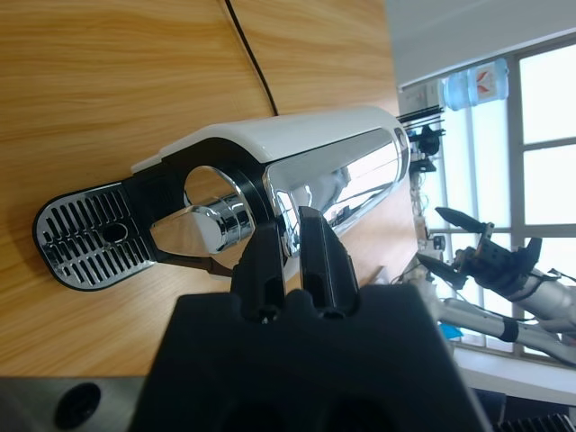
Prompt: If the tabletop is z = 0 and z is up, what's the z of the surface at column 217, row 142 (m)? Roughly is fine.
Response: 0.18 m

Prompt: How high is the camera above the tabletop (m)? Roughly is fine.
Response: 0.30 m

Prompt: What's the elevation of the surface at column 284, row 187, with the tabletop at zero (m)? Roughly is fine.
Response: 0.21 m

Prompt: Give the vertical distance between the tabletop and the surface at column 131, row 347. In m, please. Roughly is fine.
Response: 0.00 m

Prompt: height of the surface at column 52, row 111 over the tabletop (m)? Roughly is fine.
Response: 0.00 m

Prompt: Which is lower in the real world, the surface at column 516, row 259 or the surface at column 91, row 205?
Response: the surface at column 91, row 205

